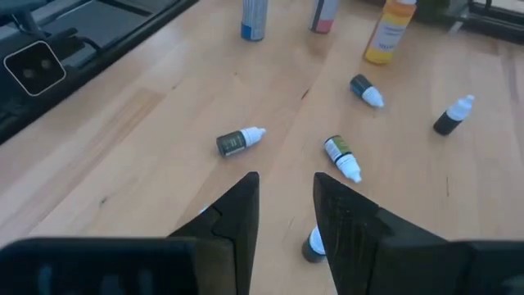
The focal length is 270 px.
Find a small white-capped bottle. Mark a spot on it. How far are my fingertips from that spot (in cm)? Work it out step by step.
Where the fingertips would meet: at (286, 192), depth ~ 10.9 cm
Small white-capped bottle: at (237, 140), depth ~ 24.4 cm
Ahead = object depth - fingertip depth = 24.4 - 10.9 = 13.5 cm
Right of the fingertips ~ -3.1 cm
Down from the fingertips ~ -2.5 cm
Distance = sqrt(ahead**2 + right**2 + down**2) = sqrt(13.5**2 + (-3.1)**2 + (-2.5)**2) = 14.1 cm
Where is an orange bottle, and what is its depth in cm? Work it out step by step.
Location: (397, 25)
Edge pixels: (376, 23), (401, 34)
Size in the image = sqrt((401 - 376)**2 + (34 - 23)**2) = 27 px
Real size ~ 3.3 cm
Depth = focal length * real size / size in the image = 270 * 3.3 / 27 = 33.0 cm
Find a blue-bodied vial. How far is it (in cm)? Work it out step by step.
Location: (254, 28)
Edge pixels: (242, 19), (265, 21)
Size in the image = sqrt((265 - 242)**2 + (21 - 19)**2) = 23 px
Real size ~ 3.0 cm
Depth = focal length * real size / size in the image = 270 * 3.0 / 23 = 35.2 cm
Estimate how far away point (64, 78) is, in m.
0.28
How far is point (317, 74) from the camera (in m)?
0.34
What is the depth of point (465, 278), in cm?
3.9
